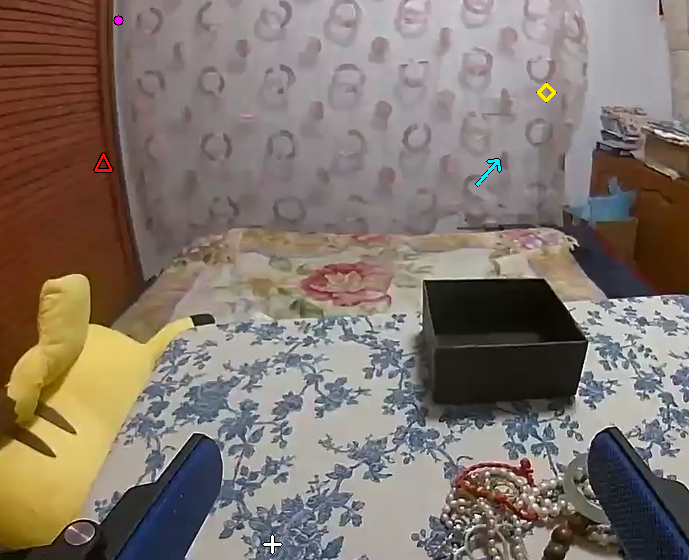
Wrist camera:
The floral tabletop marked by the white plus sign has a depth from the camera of 25 centimetres.
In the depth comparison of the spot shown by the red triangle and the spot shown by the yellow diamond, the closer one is the spot shown by the red triangle.
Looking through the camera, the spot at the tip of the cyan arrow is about 213 centimetres away.
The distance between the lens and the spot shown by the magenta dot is 183 centimetres.
